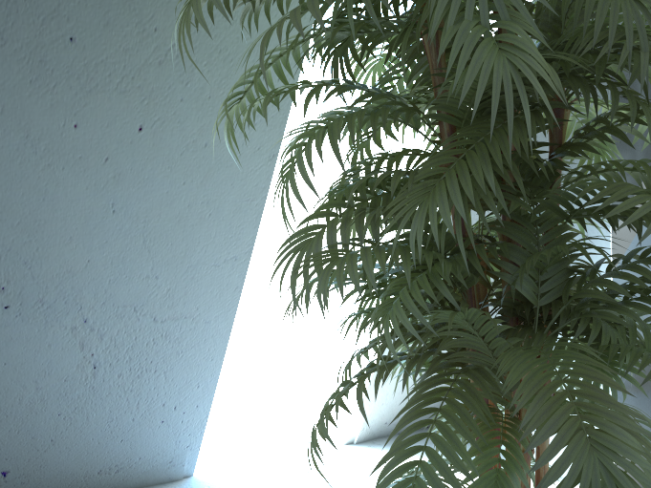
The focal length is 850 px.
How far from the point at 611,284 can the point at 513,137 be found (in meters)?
0.25

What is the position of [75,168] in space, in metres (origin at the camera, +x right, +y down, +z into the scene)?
(-0.62, -0.19, 2.09)

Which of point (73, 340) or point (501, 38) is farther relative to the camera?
point (73, 340)

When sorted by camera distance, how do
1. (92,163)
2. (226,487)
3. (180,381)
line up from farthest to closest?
(226,487), (180,381), (92,163)

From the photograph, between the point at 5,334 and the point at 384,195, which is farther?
the point at 5,334

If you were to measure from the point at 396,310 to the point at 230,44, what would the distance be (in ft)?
3.39

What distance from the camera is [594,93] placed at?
133 cm

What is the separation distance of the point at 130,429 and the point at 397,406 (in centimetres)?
116

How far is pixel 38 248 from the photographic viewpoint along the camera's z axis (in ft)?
7.20

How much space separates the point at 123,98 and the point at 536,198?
1131 mm

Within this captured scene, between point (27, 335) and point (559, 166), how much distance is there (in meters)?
1.63

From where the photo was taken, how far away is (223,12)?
1.23 meters

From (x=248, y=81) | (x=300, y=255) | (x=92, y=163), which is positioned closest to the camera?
(x=300, y=255)

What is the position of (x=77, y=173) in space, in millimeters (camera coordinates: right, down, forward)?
(-620, -177, 2102)

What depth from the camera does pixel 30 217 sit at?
6.96ft

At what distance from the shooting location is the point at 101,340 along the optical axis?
98.8 inches

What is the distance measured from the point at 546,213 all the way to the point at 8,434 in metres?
1.92

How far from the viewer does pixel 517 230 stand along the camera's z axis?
1365 mm

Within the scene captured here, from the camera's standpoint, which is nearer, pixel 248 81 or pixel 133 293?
pixel 248 81

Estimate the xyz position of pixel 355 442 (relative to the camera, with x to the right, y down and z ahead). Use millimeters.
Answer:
(123, 827, 3507)

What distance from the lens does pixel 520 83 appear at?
102 centimetres

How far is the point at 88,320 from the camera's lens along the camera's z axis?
2.43 m

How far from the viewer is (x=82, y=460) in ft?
9.30
